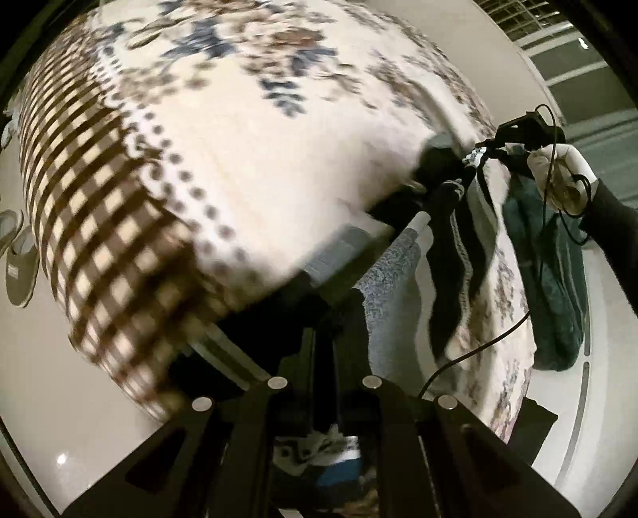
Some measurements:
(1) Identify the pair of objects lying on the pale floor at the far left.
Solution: They are a pair of shoes or slippers.
(2) Which is closest to the camera between pixel (497, 263) and pixel (249, 88)?
Solution: pixel (249, 88)
(3) How far off is pixel (500, 256) from whoever took this picture? Report lengths in millimeters. Number only.
Solution: 518
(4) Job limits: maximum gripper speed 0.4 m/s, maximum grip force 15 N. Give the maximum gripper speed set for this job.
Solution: 0.4 m/s
(5) Length of the straight line joining the floral bed blanket at (239, 160) and pixel (315, 190)? Report lengths in millimeters. Number only.
Solution: 77
(6) For my depth test, please say which of the floral bed blanket at (239, 160) and pixel (456, 381) is the farther object.
Solution: pixel (456, 381)
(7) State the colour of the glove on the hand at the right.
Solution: White or cream
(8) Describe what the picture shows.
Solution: A fisheye view from a gripper shows its dark jaws over striped fabric on a bed with floral and checked bedding, while a gloved hand is at the right.
